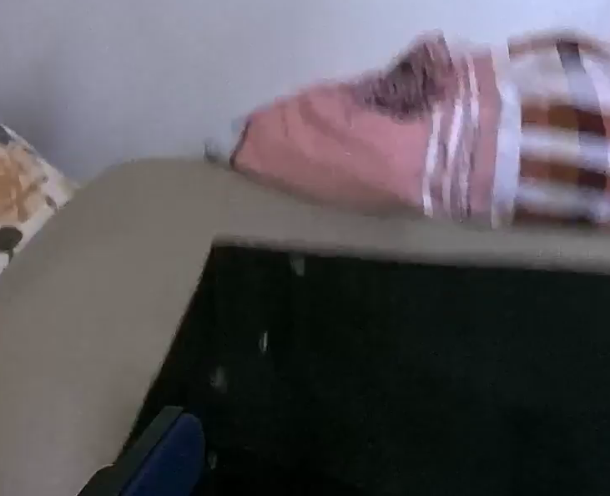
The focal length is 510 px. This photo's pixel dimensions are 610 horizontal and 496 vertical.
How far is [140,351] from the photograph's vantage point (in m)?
0.410

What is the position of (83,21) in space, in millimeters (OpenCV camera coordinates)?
(-368, -351, 707)

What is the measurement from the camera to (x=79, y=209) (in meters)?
0.559

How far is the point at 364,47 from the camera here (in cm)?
63.4

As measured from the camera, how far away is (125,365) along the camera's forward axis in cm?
40.4

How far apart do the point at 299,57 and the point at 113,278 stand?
0.386 m

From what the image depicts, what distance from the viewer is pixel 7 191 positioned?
0.593 metres

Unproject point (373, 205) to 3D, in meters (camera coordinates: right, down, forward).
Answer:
(0.062, -0.039, 0.466)

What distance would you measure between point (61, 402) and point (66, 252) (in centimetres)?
17.9

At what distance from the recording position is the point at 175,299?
17.38 inches

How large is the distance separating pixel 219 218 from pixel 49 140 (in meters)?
0.592

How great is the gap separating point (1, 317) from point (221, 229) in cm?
26.4

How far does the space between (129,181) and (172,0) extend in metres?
0.282

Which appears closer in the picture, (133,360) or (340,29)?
(133,360)

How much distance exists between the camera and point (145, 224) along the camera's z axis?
20.34 inches

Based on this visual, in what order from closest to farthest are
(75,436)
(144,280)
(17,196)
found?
(75,436)
(144,280)
(17,196)

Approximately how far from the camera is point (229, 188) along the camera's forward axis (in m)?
0.524

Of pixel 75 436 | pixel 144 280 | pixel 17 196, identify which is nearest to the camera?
pixel 75 436

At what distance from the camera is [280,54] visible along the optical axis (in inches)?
26.47

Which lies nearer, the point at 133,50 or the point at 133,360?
the point at 133,360

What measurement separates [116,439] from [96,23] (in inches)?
24.76

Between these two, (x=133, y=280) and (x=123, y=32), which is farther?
(x=123, y=32)

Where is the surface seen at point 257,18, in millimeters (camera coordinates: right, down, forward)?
(-76, -307, 646)
